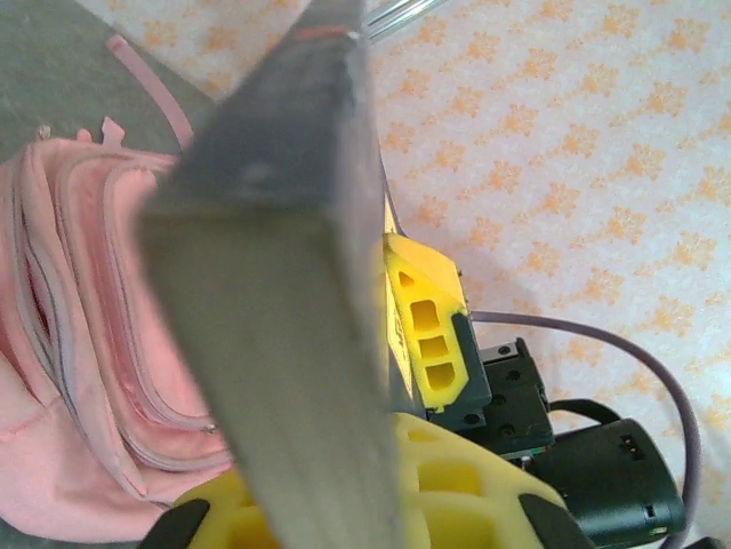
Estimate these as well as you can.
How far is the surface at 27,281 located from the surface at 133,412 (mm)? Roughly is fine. 109 millimeters
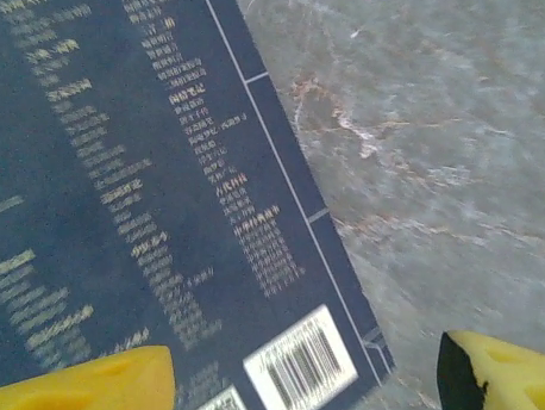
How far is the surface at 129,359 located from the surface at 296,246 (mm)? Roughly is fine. 78 millimeters
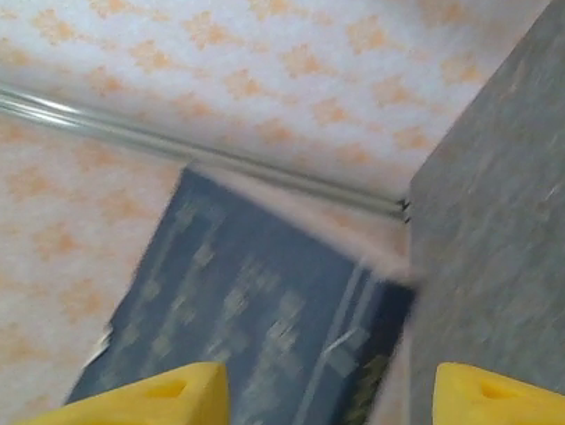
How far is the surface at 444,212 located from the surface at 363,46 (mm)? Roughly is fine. 229 millimeters
